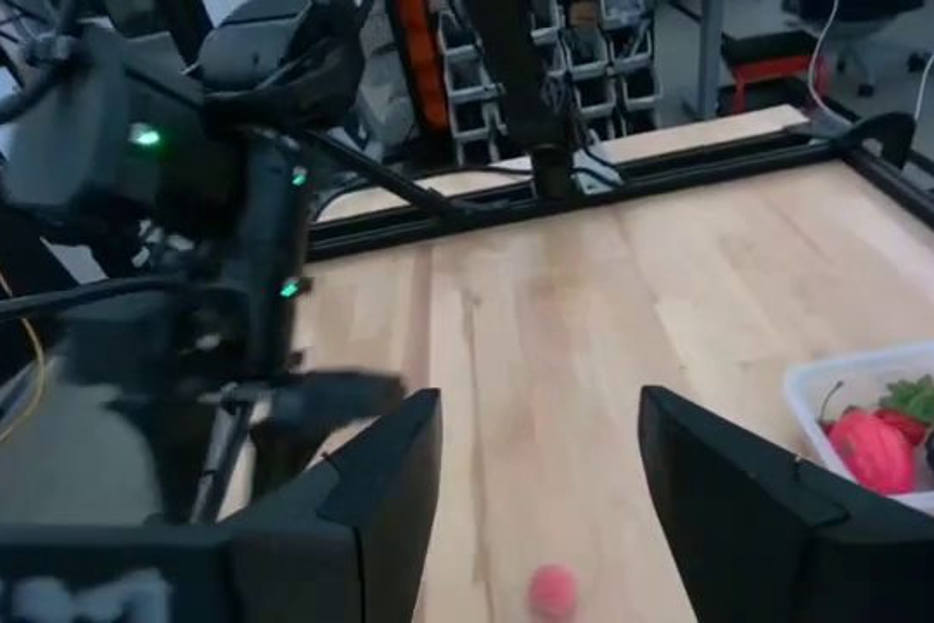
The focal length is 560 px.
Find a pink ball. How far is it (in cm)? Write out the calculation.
Position in the image: (554, 580)
Opposite edges: (530, 591), (575, 591)
Size in pixels = 575 - 530 = 45 px
Real size ~ 3.0 cm
Distance = focal length * real size / size in pixels = 560 * 3.0 / 45 = 37.3 cm
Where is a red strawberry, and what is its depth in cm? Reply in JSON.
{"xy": [910, 430], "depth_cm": 38.5}
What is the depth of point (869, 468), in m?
0.356
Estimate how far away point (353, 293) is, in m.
0.690
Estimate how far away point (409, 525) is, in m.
0.079
